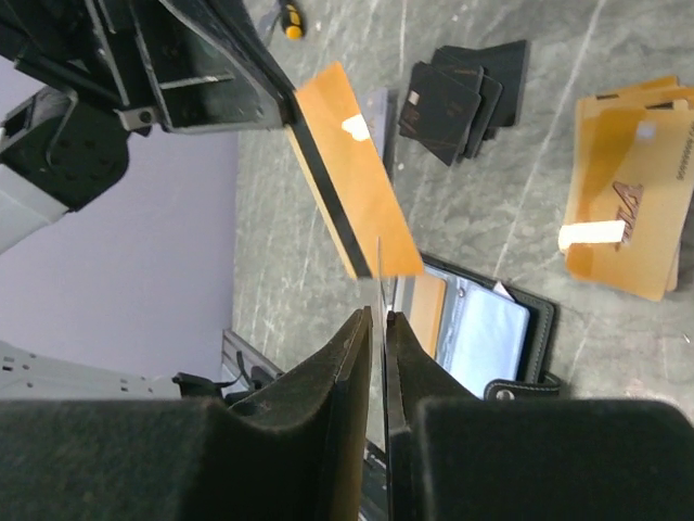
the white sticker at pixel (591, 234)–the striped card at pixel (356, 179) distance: 13.0 centimetres
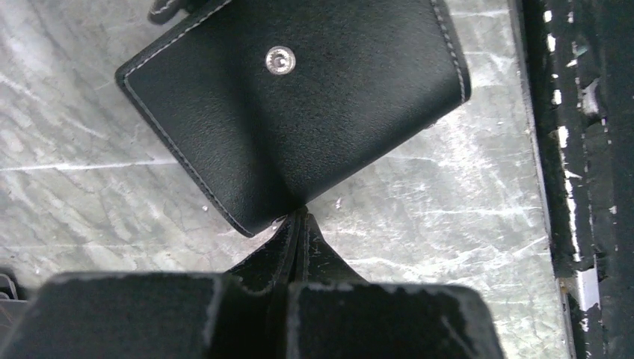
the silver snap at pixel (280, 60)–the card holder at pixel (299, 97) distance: 1.4 centimetres
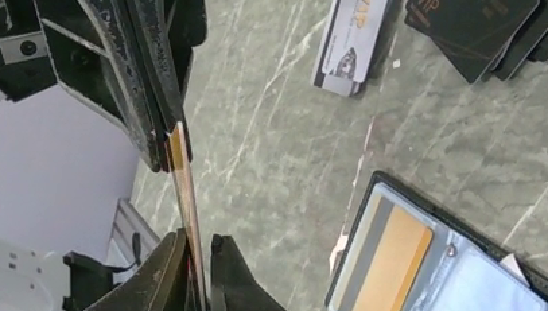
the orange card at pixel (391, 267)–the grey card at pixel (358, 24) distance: 17.2 centimetres
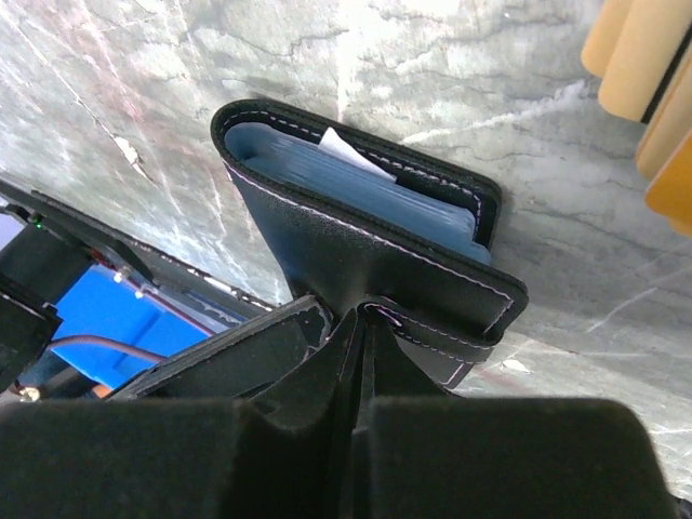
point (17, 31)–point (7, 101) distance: 9.7 centimetres
